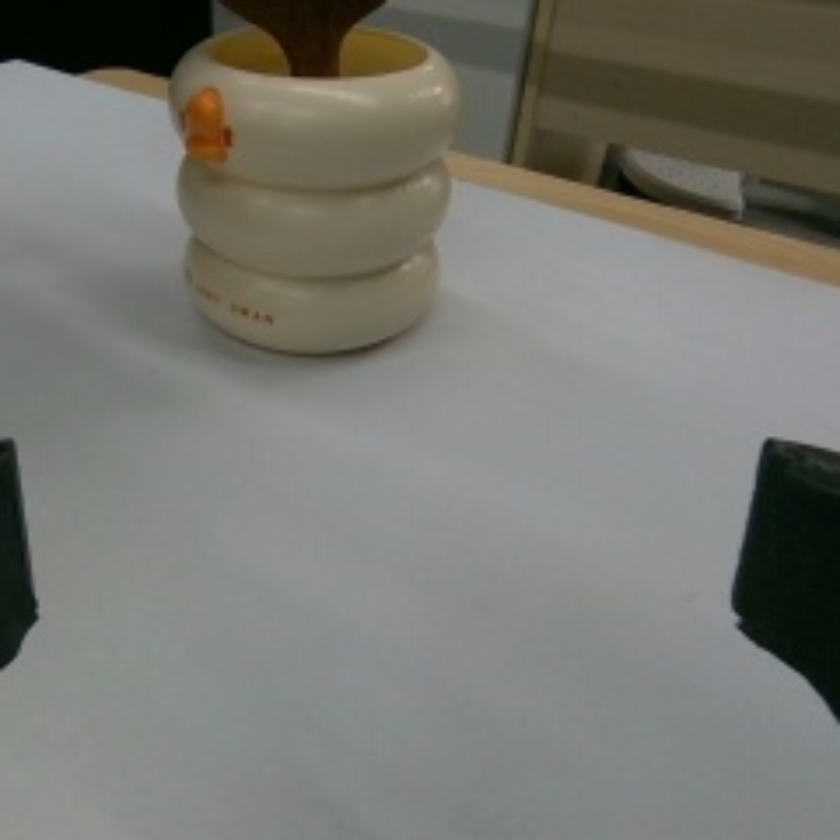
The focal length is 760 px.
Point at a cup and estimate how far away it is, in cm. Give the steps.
Pixel: (309, 194)
Endpoints: (177, 185), (450, 194)
Size in the image = sqrt((450 - 177)^2 + (194 - 185)^2) = 273 px
Actual size ≈ 9.7 cm
Distance from the camera = focal length * actual size / size in the image = 760 * 9.7 / 273 = 27.0 cm
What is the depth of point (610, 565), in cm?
21.5
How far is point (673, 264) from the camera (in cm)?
36.3
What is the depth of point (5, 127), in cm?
48.5
